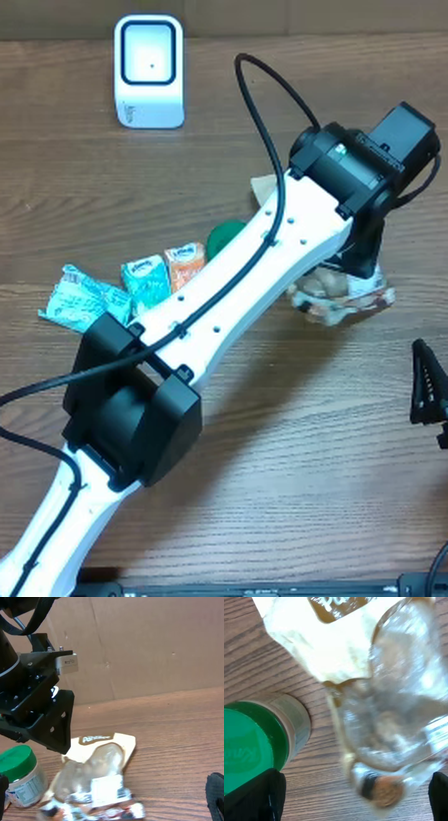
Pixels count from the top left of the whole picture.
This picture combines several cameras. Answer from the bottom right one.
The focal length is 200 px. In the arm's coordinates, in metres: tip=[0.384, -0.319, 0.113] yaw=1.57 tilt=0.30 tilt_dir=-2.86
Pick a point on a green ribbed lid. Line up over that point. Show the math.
Green ribbed lid: pixel (230, 749)
Where the gripper would land: (364, 723)
Offset right in the picture: about -0.089 m
Offset up in the picture: about -0.002 m
Picture right, in the arm's axes = (cos(yaw), sin(yaw)) = (cos(1.57), sin(1.57)) = (0.001, 1.000)
Picture up, in the arm's axes = (-sin(yaw), cos(yaw)) = (-1.000, 0.001)
Move = offset right * picture right + offset up * picture up = -0.089 * (0.001, 1.000) + (-0.002) * (-1.000, 0.001) = (0.002, -0.089) m
Goal = tip + move = (0.384, -0.319) + (0.002, -0.089) = (0.386, -0.408) m
Distance to move = sqrt(0.002^2 + (-0.089)^2) = 0.089 m
Already lined up (within 0.02 m)? 0.089 >= 0.02, so no
